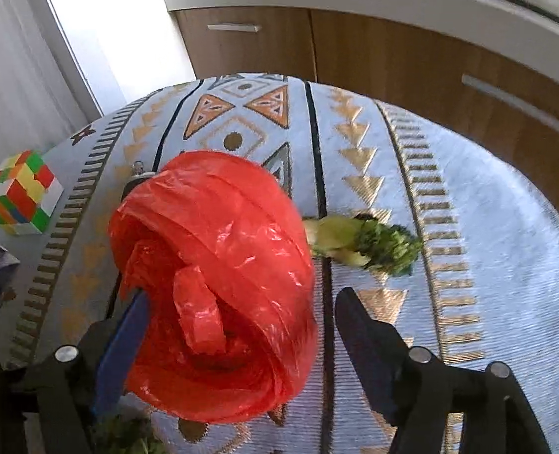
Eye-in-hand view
> Out of pixel (x=207, y=341) and pixel (x=498, y=136), which is closer in?
Pixel (x=207, y=341)
> camera to pixel (x=263, y=380) distance pls
In mm, please. No need to be exact.
97 millimetres
> Pixel (x=62, y=158) — depth? In mm, please. No need to be exact.
264 millimetres
